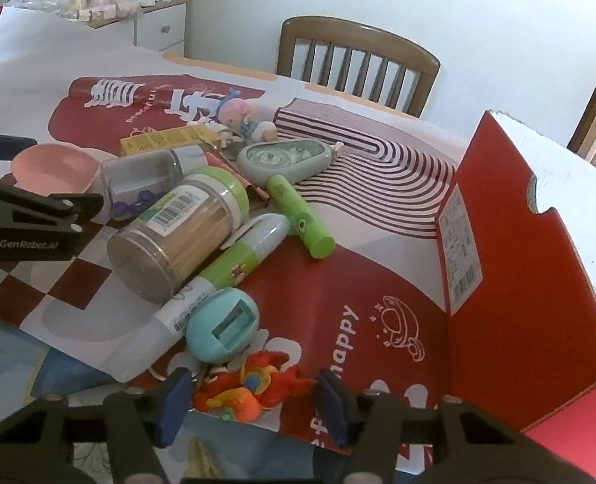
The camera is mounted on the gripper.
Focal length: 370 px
the spot at x=112, y=55 depth from viewpoint = 49.6 centimetres
closest to lens, the spot at x=115, y=141 or the spot at x=353, y=463 = the spot at x=353, y=463
camera-to-spot at x=241, y=392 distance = 14.7 centimetres
depth of the spot at x=224, y=294 = 17.4 centimetres
measured depth of the spot at x=72, y=297 = 18.2 centimetres
depth at the spot at x=305, y=113 = 38.9 centimetres
